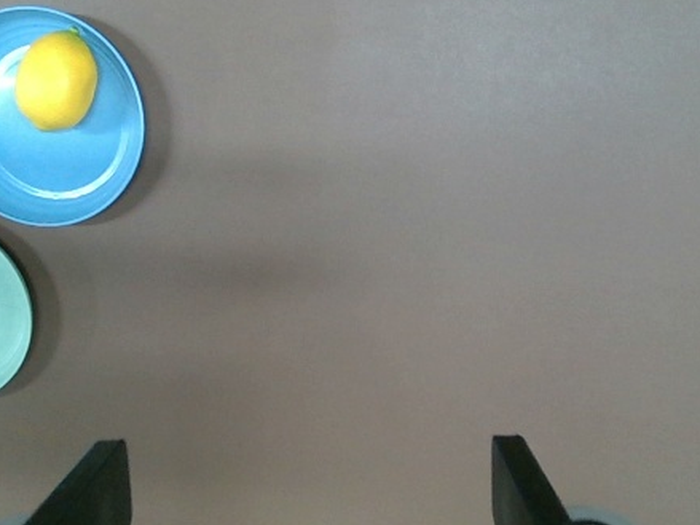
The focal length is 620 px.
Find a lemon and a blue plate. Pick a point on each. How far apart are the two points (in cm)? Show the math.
Lemon: pixel (56, 75), depth ≈ 50.9 cm
Blue plate: pixel (35, 177), depth ≈ 58.6 cm
Offset in the image plane ≈ 9.8 cm
Depth offset = 58.6 - 50.9 = 7.7 cm
Straight-line distance = √(offset in the image plane² + depth offset²) = √(9.8² + 7.7²) = 12.5 cm
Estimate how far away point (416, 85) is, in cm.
56.3
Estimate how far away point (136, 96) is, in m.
0.560
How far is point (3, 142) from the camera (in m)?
0.581
